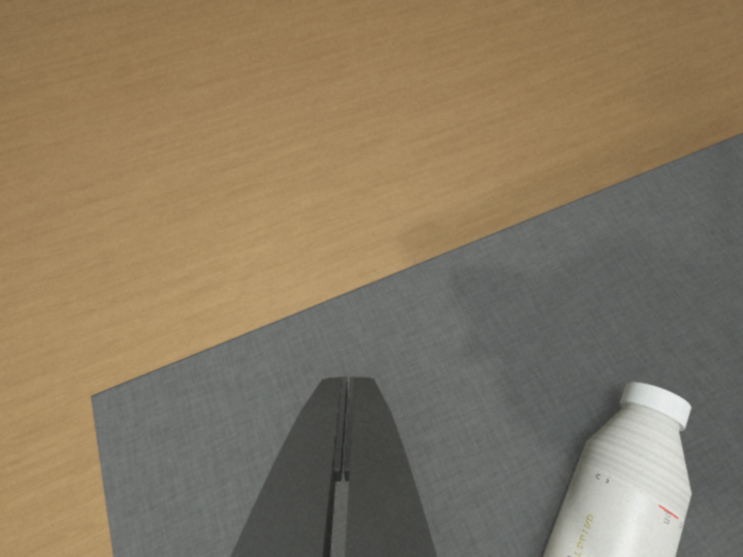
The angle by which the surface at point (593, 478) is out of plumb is 19 deg.
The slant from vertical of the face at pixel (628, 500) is 59 deg.
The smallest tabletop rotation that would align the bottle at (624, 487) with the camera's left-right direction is 57 deg.
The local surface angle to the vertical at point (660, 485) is 83 deg.
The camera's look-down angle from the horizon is 71 deg.
